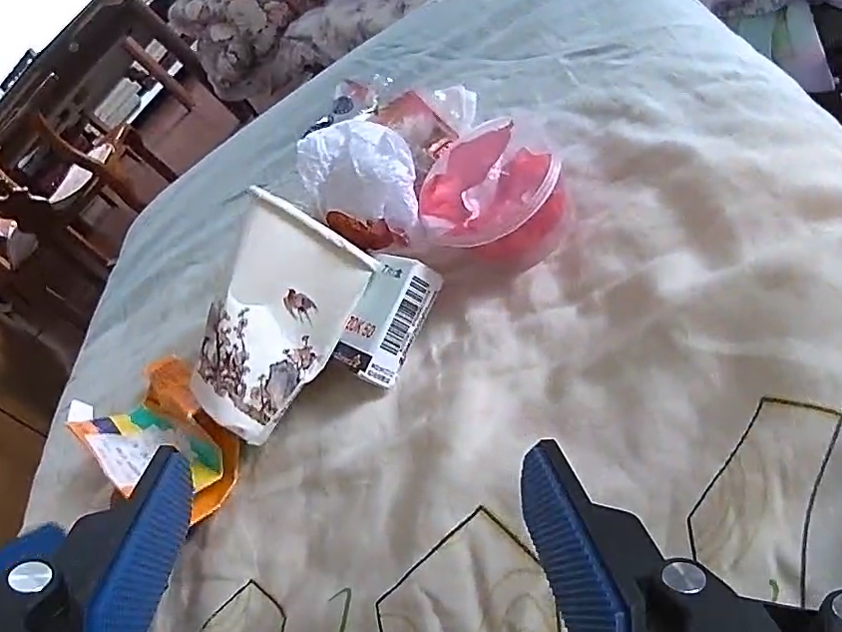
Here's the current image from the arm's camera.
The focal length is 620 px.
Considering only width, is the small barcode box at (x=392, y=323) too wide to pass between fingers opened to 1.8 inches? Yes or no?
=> no
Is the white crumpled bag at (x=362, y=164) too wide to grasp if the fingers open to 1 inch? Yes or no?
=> yes
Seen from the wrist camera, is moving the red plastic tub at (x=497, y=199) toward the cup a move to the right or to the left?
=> left
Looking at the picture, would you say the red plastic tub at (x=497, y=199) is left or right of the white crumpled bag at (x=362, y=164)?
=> right
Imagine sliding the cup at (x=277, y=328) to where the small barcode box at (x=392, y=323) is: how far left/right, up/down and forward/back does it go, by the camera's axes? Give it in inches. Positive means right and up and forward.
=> (+1.6, +0.1, -0.4)
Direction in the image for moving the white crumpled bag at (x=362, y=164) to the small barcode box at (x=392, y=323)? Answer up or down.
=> down
